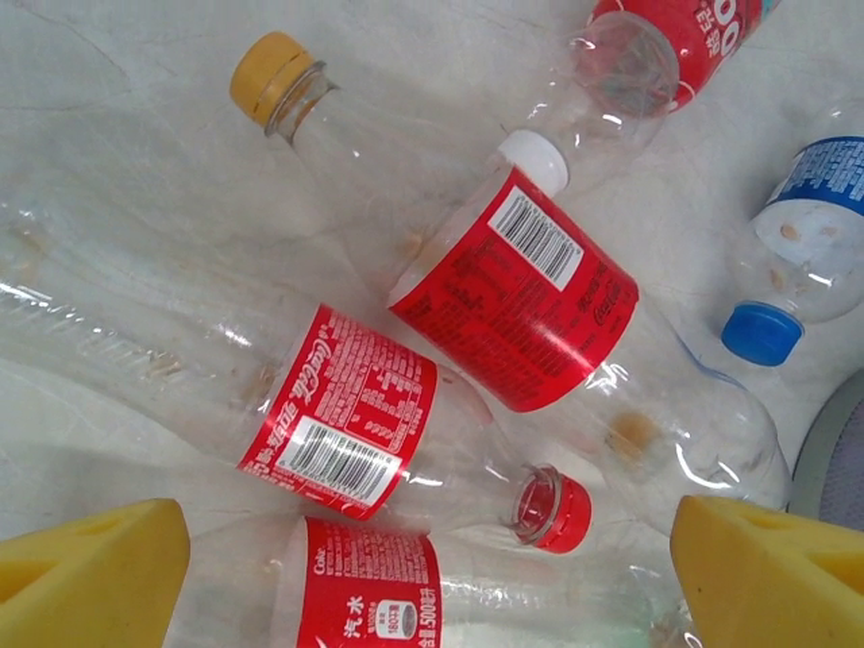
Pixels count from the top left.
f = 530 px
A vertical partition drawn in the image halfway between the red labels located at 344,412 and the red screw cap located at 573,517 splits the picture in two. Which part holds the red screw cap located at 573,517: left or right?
right

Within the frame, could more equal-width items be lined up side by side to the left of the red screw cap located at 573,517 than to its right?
yes

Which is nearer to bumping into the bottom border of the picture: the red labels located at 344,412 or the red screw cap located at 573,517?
the red screw cap

